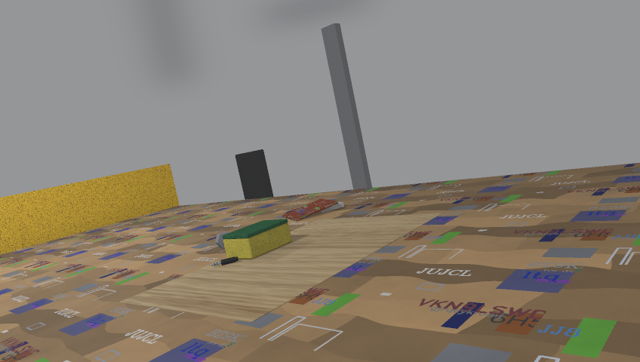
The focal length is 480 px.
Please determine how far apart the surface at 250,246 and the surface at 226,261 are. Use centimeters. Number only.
4.1
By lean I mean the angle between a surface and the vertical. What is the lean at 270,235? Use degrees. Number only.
1
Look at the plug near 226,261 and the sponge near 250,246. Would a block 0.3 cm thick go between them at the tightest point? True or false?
true
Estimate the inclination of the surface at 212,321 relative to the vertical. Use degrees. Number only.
90
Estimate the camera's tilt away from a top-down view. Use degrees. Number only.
85
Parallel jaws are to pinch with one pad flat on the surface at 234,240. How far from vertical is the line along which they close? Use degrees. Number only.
89
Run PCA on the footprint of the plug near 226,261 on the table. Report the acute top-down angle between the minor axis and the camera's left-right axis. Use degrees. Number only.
81
